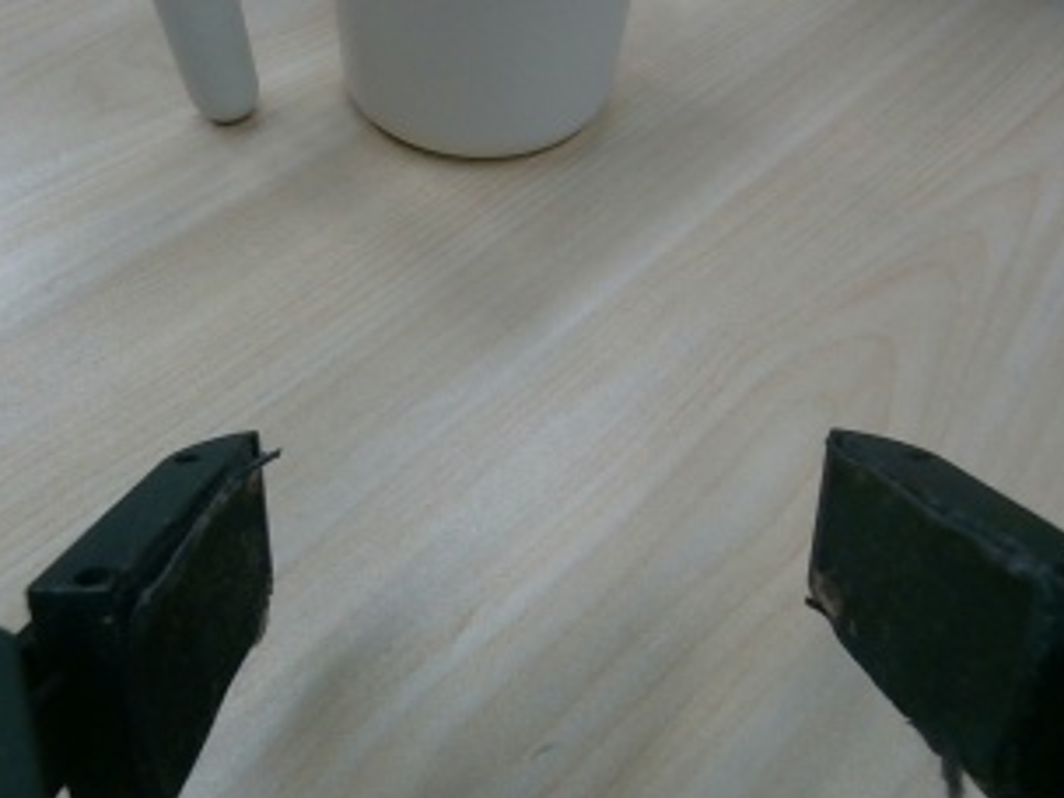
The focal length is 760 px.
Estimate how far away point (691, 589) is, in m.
0.128
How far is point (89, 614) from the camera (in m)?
0.062
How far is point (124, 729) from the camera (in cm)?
6.4
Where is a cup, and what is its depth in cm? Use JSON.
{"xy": [481, 75], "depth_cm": 16.6}
